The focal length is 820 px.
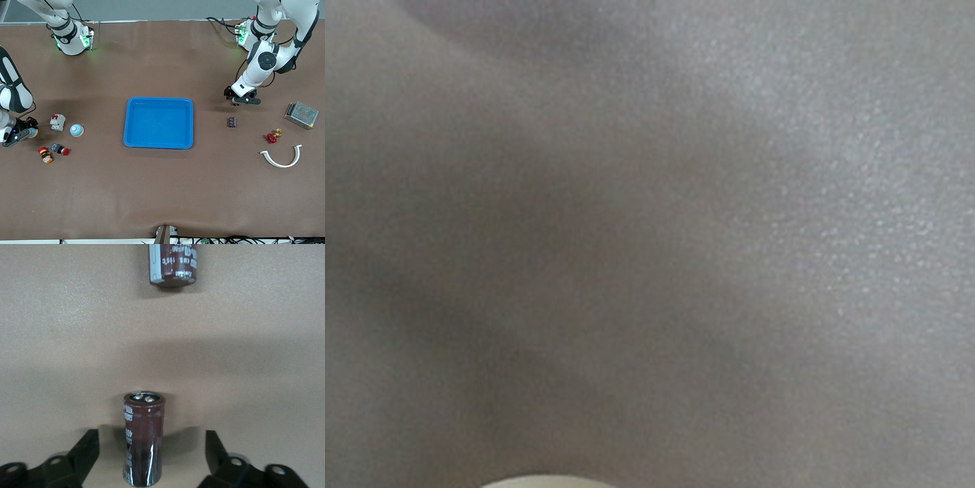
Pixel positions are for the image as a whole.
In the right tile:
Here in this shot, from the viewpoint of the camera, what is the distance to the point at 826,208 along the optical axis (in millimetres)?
138

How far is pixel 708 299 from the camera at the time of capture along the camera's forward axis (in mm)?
139

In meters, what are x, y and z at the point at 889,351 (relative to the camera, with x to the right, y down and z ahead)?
(0.041, 0.019, 0.140)

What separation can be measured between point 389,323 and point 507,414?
1.01 inches

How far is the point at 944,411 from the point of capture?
0.141m

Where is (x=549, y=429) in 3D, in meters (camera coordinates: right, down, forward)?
(-0.018, 0.033, 0.141)

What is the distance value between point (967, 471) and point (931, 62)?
0.070m

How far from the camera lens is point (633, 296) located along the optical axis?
139mm

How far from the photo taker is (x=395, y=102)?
0.442 feet

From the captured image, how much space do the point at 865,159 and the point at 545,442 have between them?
72 millimetres

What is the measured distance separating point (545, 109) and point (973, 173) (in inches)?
2.79

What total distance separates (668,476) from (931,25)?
86 mm

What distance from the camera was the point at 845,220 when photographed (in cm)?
13.8

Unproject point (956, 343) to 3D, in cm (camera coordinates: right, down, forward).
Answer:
(5.3, 1.7, 14.0)

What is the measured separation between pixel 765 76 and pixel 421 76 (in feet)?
0.181

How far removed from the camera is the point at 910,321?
140 mm

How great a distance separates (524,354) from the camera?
139 mm

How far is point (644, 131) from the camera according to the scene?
0.136 m
